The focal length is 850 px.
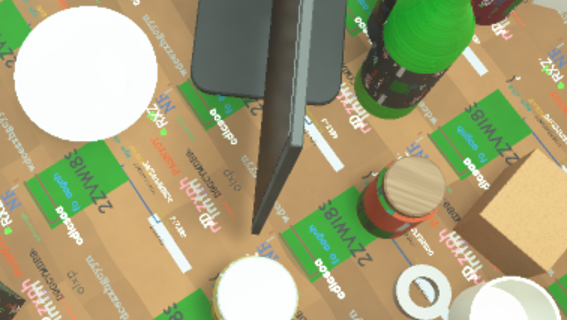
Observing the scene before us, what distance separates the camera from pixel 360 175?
3.121 ft

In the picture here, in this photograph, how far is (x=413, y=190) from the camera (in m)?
0.817

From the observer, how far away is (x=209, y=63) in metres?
0.953

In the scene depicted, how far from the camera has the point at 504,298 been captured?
931 mm

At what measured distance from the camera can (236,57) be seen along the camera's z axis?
3.144 ft
